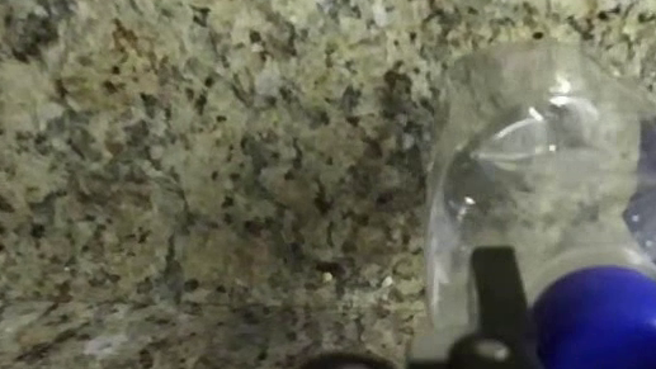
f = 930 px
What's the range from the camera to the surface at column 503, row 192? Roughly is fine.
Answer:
8 inches
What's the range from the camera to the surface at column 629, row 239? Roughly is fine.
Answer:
7 inches
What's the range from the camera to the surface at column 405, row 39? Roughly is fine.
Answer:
13 inches
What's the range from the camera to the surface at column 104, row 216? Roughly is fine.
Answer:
15 inches
